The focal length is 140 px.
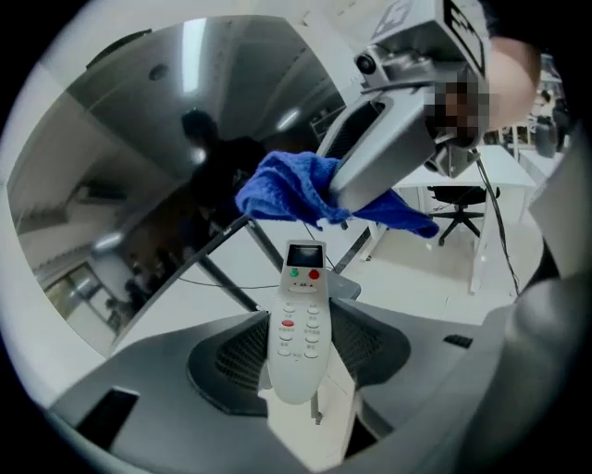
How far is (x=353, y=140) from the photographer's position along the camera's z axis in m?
0.105

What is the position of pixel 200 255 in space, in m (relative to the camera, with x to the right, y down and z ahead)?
(-0.217, 0.045, 0.275)

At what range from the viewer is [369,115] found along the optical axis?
0.287ft

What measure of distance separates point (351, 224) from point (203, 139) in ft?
4.224

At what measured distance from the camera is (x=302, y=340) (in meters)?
0.076

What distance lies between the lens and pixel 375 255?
121.5 cm

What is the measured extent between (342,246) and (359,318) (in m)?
1.278

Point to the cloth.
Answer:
[290,190]

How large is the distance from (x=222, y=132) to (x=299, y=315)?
1.212 ft

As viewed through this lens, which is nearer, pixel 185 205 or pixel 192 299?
pixel 185 205

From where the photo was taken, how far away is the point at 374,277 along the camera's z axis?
1040 mm

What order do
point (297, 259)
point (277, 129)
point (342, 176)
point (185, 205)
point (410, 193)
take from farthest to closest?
point (410, 193) > point (277, 129) > point (185, 205) > point (297, 259) > point (342, 176)

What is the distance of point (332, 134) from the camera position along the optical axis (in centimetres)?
10.2

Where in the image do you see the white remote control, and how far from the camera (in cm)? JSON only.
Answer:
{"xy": [299, 311], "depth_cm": 8.9}

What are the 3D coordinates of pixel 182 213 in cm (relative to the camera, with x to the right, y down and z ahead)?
(-23.9, -4.5, 24.3)

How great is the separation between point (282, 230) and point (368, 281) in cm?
80.1

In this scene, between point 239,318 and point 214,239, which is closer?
point 239,318

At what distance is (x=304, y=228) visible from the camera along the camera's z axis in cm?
103.5

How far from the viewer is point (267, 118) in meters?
0.294
